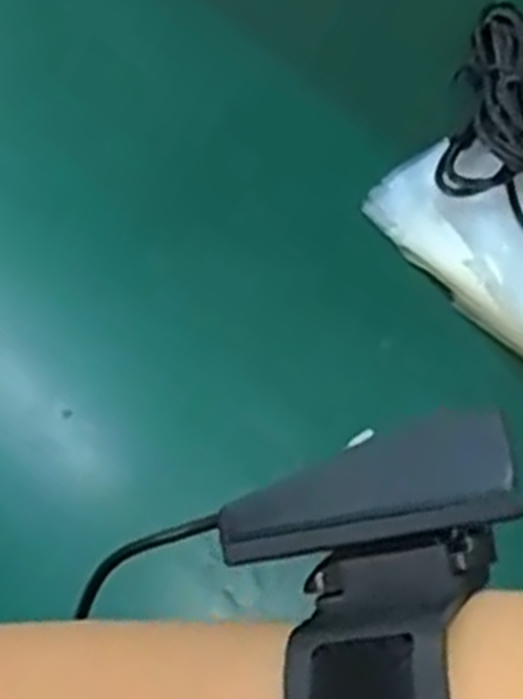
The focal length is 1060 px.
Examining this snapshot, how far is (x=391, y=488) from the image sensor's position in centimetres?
24.0

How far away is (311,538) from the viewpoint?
9.43 inches

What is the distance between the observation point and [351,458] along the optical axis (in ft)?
0.806

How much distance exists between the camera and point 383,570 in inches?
9.16

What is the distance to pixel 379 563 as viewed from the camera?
0.233 metres

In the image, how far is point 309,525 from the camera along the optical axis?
24.0 centimetres

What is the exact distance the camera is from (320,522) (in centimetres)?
24.0
